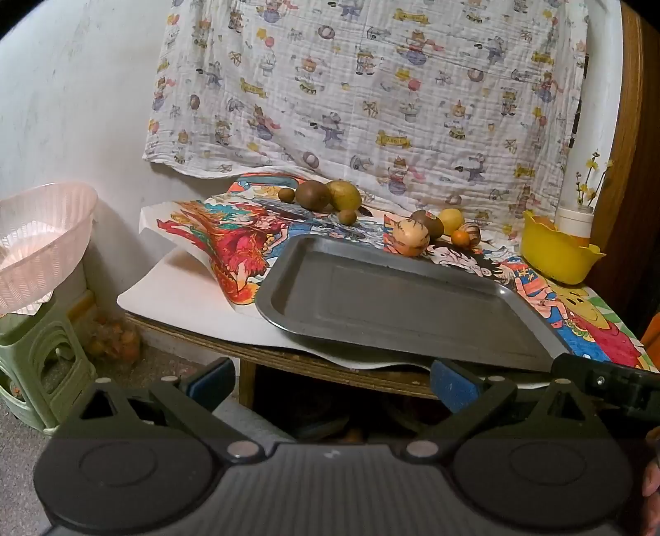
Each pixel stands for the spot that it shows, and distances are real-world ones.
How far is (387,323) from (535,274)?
325mm

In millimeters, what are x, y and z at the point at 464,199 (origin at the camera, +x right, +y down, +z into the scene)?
(285, -187, 600)

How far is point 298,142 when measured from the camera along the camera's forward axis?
0.576 metres

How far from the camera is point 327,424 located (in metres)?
0.436

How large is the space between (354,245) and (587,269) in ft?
1.642

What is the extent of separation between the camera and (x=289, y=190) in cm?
51.1

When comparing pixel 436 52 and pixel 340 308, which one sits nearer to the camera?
pixel 340 308

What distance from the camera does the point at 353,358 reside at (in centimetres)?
21.2

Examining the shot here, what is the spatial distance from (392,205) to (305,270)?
36.7 cm

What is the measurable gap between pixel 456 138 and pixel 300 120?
0.322 metres

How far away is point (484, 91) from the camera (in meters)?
0.483

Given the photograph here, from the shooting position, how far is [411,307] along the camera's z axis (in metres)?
0.292

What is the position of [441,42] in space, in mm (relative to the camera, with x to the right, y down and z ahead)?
(221, -499, 446)

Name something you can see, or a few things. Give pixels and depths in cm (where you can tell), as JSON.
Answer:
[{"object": "green-yellow fruit", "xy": [344, 195], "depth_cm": 52.0}, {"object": "pink basket", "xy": [41, 243]}, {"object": "large kiwi", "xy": [313, 195], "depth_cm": 48.9}]

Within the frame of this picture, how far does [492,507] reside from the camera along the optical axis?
37mm

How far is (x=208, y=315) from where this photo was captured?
0.711 ft

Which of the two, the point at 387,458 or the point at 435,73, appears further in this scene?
the point at 435,73

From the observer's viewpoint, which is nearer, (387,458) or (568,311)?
(387,458)
